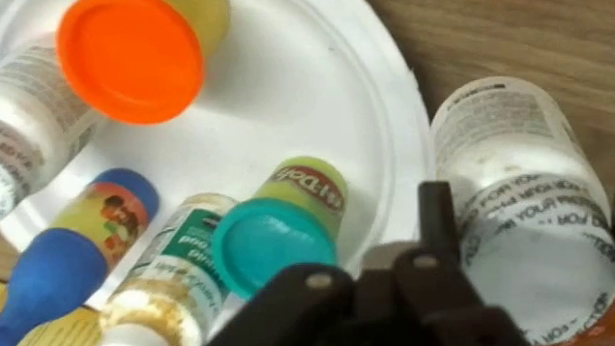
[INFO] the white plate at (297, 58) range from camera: 30 cm
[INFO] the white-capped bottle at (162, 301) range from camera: 29 cm
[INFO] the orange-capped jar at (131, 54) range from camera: 26 cm
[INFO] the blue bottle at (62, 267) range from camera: 30 cm
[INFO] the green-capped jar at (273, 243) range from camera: 29 cm
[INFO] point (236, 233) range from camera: 29 cm
